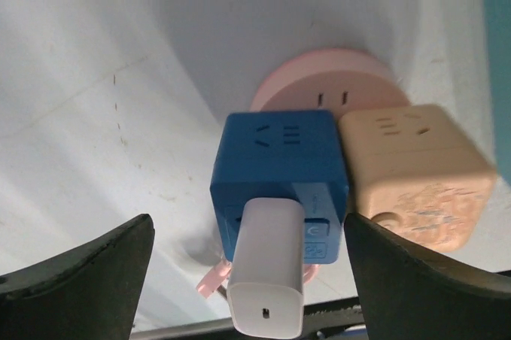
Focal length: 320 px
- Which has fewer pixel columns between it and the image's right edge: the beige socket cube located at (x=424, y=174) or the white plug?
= the beige socket cube
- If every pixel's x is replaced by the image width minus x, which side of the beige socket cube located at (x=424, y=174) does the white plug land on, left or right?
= right
